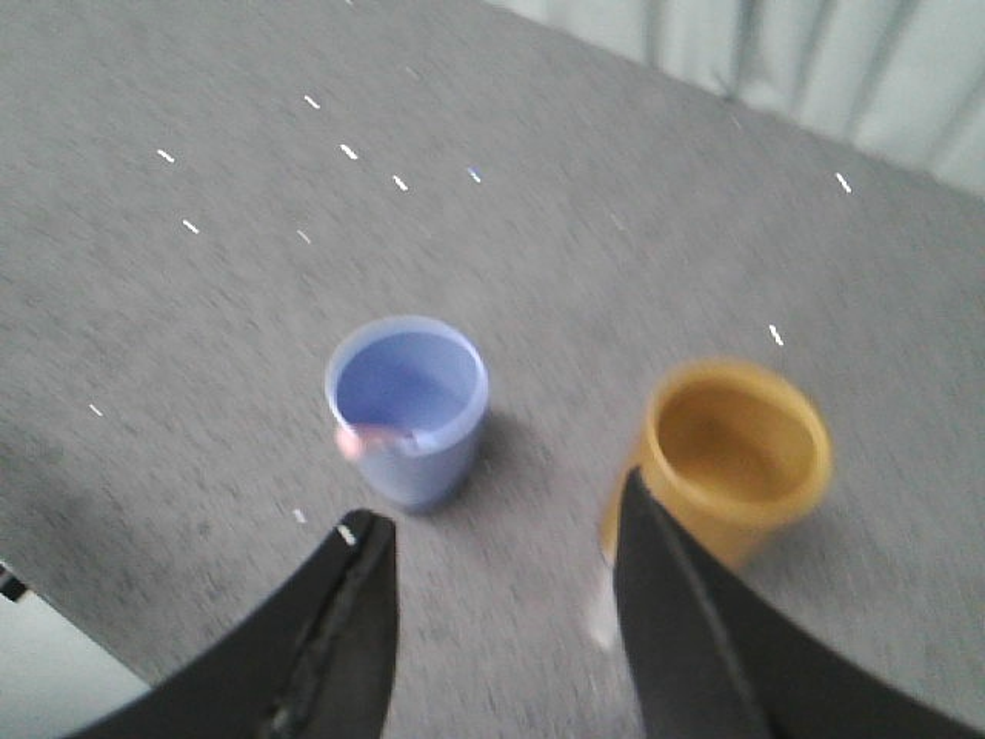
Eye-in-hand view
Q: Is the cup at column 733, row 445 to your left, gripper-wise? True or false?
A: False.
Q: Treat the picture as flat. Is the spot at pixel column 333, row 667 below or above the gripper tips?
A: In the picture, the spot at pixel column 333, row 667 is below the gripper tips.
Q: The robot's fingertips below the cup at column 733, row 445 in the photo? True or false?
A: True.
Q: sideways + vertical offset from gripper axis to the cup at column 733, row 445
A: Go 4.9 inches right and 4.5 inches down.
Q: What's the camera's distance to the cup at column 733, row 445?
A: Roughly 15.7 inches from the viewpoint.
